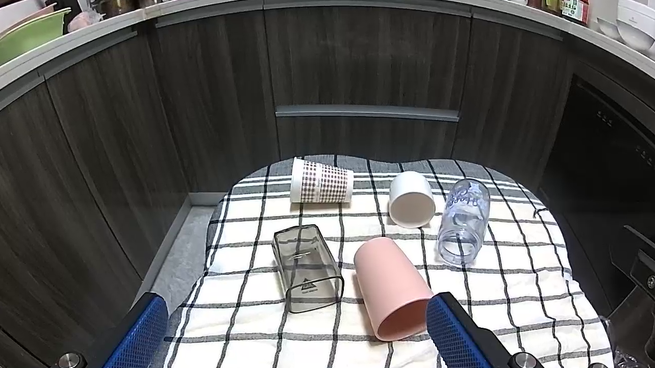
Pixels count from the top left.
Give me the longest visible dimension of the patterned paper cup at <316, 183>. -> roughly 94 millimeters
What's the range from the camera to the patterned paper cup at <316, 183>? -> roughly 466 millimeters
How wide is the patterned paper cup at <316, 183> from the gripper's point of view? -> roughly 58 millimeters
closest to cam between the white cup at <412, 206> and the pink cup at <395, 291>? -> the pink cup
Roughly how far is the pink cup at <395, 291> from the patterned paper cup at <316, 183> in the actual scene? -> roughly 220 millimeters
